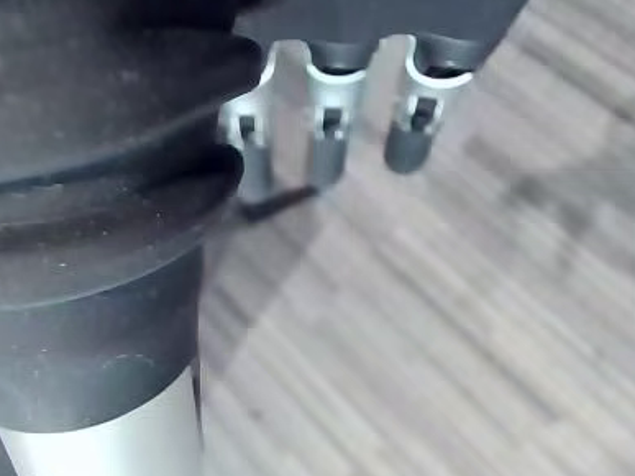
Input: Estimate, in the real 3D scene, the distance from the surface at <497, 127> to the surface at <258, 248>. Answer in cm. Reply in plain English.
Output: My estimate is 52.2 centimetres.
Input: What's the camera depth reading for the surface at <497, 127> (cm)? Reply in plain English.
Output: Approximately 66.2 centimetres.
Input: Answer this for the image: the surface at <545, 7> closer to the camera than the surface at <214, 214>?
Output: no
Input: Which one's nearer, the surface at <473, 160> or the surface at <443, 379>? Reply in plain English.
Output: Closer: the surface at <473, 160>
Input: Along the viewing direction, how far away is the surface at <258, 248> (cm)? Reply in plain English.
Output: Looks like 100.5 centimetres.
